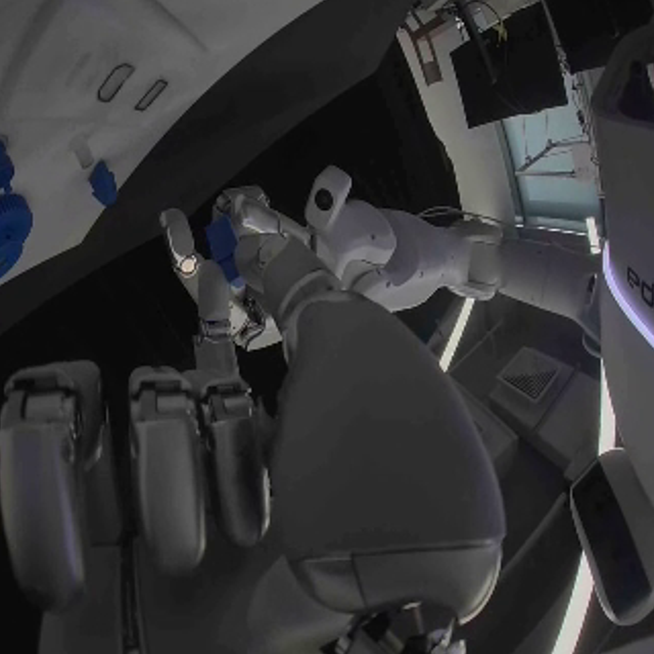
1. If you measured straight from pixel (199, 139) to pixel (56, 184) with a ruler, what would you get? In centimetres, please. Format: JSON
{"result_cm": 20.0}
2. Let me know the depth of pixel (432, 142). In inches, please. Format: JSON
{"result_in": 68.0}
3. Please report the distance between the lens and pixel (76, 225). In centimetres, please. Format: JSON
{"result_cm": 19.0}
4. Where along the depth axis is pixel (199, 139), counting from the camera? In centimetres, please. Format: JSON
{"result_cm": 28.6}
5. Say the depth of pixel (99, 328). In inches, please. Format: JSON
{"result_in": 21.1}
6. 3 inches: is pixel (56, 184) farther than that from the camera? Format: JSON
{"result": true}
